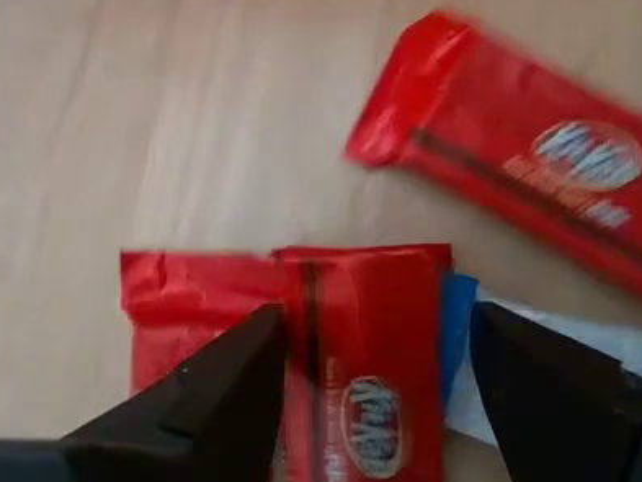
camera range to the red bar seen at (x=356, y=386) ... 105 millimetres
camera range to the surface at (x=154, y=419) ... 63 millimetres
camera range to the surface at (x=492, y=224) ... 115 millimetres
camera range to the surface at (x=531, y=89) ... 108 millimetres
camera range to the surface at (x=242, y=105) ... 122 millimetres
